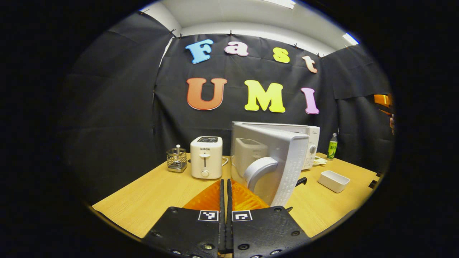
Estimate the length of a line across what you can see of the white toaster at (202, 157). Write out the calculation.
True span: about 11.9 cm
Edge pixels: (190, 157), (221, 157)
Span in pixels = 221 - 190 = 31 px
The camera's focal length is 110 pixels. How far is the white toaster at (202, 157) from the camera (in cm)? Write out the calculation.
Distance from the camera = focal length * true span / span in pixels = 110 * 11.9 / 31 = 42.2 cm
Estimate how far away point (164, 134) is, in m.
0.815
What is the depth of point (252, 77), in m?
0.871
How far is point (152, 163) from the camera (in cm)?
73.7
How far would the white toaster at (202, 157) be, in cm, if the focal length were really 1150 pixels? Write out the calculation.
Distance from the camera = focal length * true span / span in pixels = 1150 * 11.9 / 31 = 441.5 cm
